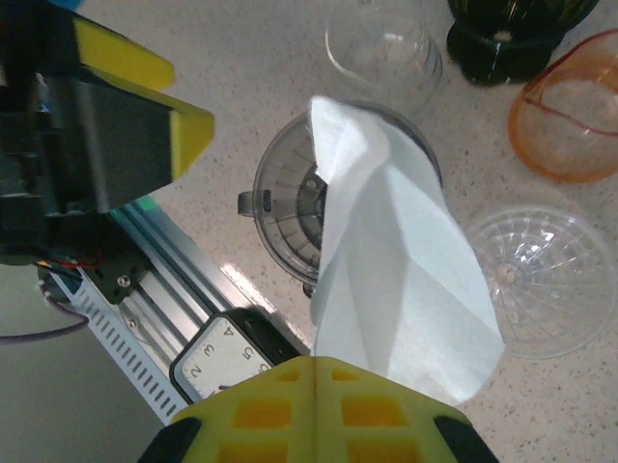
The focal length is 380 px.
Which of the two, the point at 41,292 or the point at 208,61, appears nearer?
the point at 208,61

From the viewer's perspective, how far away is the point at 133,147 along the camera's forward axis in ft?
0.534

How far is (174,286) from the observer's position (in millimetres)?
432

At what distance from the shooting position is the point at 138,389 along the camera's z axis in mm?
434

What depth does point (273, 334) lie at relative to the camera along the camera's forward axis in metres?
0.378

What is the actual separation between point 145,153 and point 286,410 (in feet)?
0.451

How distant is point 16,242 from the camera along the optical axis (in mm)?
344

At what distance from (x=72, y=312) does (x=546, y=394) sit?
0.506 m

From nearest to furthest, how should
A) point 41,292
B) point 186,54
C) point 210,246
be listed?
point 210,246 < point 186,54 < point 41,292

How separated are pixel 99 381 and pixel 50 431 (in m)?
0.095

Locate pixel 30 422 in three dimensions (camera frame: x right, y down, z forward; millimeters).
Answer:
(-352, 236, 471)

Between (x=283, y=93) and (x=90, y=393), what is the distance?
0.425 metres

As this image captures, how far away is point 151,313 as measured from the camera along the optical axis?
43.8 cm

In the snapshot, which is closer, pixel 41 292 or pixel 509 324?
pixel 509 324

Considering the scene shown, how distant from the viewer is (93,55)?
225mm

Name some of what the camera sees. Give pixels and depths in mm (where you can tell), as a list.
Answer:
- white paper coffee filter (401, 271)
- smoky grey dripper (291, 203): 234 mm
- clear ribbed dripper (550, 280)

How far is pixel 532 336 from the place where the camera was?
12.82 inches

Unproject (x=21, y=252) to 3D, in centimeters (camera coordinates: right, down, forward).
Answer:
(-27.2, 1.6, 35.3)
